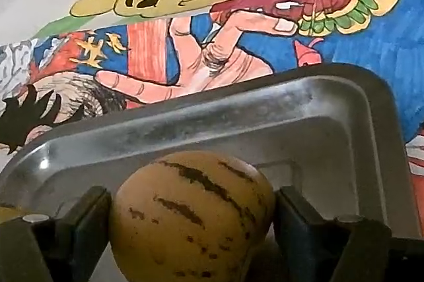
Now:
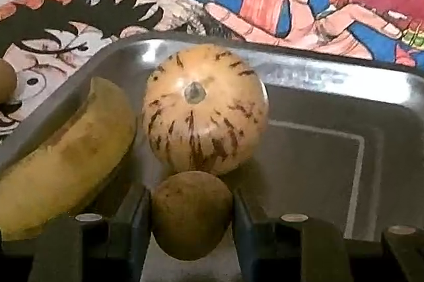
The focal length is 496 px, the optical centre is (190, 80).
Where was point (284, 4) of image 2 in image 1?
[167, 44]
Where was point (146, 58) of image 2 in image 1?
[43, 166]
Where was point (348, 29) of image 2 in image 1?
[238, 46]
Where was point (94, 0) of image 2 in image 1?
[0, 110]
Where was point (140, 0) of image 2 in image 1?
[39, 93]
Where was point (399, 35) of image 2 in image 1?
[294, 28]
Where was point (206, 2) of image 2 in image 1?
[95, 72]
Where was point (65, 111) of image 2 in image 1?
out of view
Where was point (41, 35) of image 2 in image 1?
out of view
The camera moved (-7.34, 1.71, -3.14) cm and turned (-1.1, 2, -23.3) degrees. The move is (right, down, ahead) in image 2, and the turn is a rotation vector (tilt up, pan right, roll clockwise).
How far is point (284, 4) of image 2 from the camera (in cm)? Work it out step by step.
In image 1: (167, 44)
Lens distortion: small
Corrected for the turn = (167, 44) rotated by (1.1, -2, 23.3) degrees = (168, 25)
Parallax in x = 168 − 284 = -116 px
Pixels from centre = 168 − 190 = -22 px
Depth = (focal length × move right − pixels from centre × move ahead) ÷ parallax = (496 × (-7.34) − (-22) × (-3.14)) ÷ (-116) = (-3640.64 − 69.08) ÷ (-116) = -3709.72 ÷ (-116) = 32.0 cm
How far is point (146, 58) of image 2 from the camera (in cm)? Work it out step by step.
In image 1: (43, 166)
Lens distortion: too large to triangulate
Estimated depth ≈ 28.5 cm
